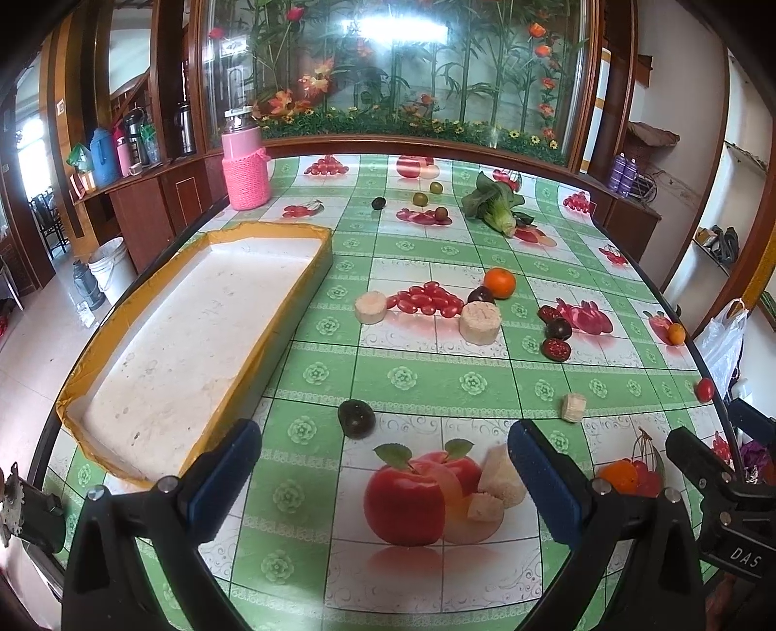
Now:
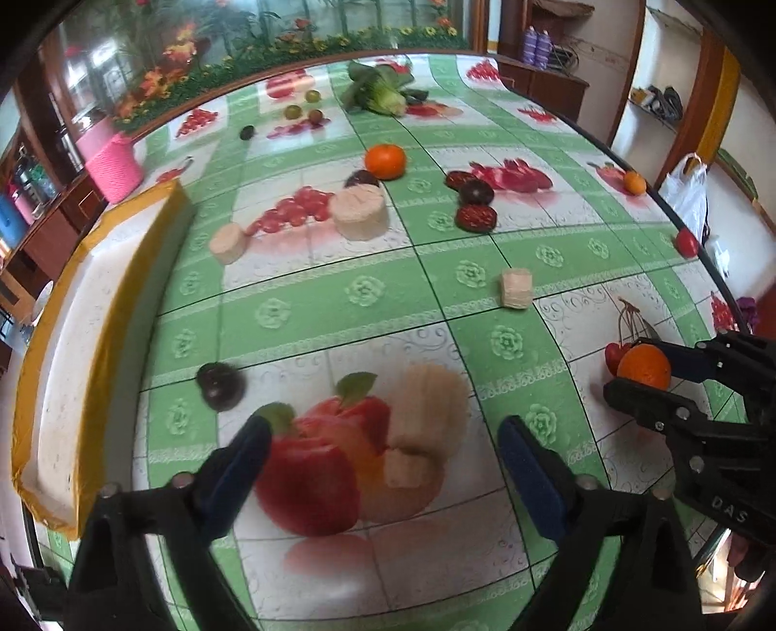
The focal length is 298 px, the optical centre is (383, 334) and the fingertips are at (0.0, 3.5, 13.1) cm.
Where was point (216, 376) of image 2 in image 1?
[362, 412]
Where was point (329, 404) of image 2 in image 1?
[438, 455]
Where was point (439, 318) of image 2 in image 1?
[519, 416]
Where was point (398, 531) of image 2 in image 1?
[464, 552]
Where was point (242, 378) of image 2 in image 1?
[373, 419]
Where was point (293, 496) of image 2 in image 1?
[395, 512]
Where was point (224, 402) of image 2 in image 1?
[359, 433]
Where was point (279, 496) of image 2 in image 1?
[384, 510]
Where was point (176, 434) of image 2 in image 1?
[297, 443]
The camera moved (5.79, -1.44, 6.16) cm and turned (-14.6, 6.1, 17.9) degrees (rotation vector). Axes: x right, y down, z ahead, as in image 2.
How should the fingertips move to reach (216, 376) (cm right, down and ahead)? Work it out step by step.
Match in image 1: (362, 412)
Lens distortion: too large to triangulate
Depth by eye ≈ 13.2 cm
Right of the camera ≈ -8.4 cm
Down from the camera ≈ 2.1 cm
Offset = (right, down, depth) − fingertips = (-8.4, 2.1, 13.2) − (0.0, 3.5, 13.1) = (-8.4, -1.4, 0.1) cm
Between the fingers? no
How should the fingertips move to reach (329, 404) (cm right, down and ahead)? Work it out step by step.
Match in image 1: (438, 455)
Lens distortion: too large to triangulate
Depth by eye ≈ 14.2 cm
Right of the camera = (x − centre x) × depth ÷ focal length = (329 − 383) × 14.2 ÷ 298 = -2.6 cm
Down from the camera = (y − centre y) × depth ÷ focal length = (404 − 334) × 14.2 ÷ 298 = 3.3 cm
Offset = (right, down, depth) − fingertips = (-2.6, 3.3, 14.2) − (0.0, 3.5, 13.1) = (-2.6, -0.2, 1.1) cm
Between the fingers? maybe
